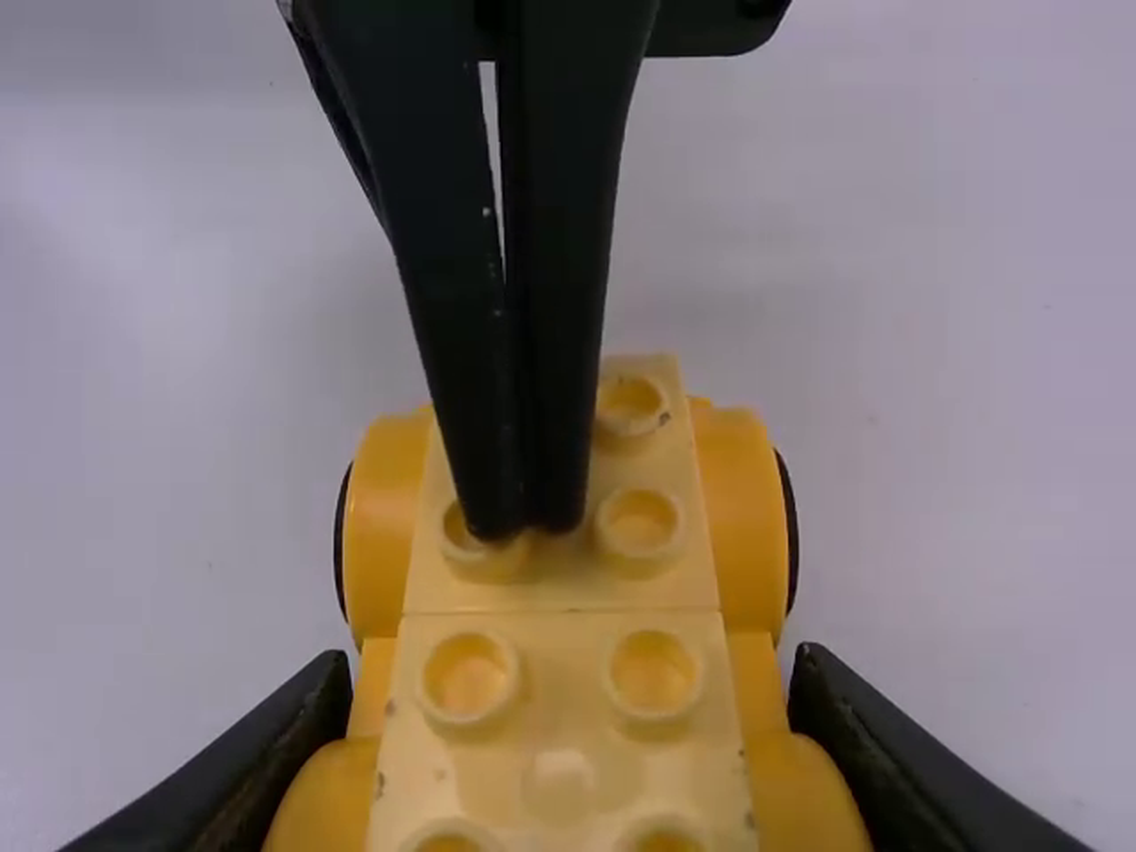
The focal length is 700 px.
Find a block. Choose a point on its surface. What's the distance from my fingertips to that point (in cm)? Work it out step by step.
Where the fingertips would meet: at (575, 689), depth ≈ 9.5 cm
Block: at (551, 732), depth ≈ 6.2 cm
Forward = object depth − fingertip depth = 6.2 − 9.5 = -3.3 cm
Right of the fingertips ≈ -0.2 cm
Down from the fingertips ≈ -0.8 cm
Straight-line distance = √(forward² + right² + down²) = √((-3.3)² + (-0.2)² + (-0.8)²) = 3.4 cm
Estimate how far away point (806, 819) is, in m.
0.06
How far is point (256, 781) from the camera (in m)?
0.07
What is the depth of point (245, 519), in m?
0.12
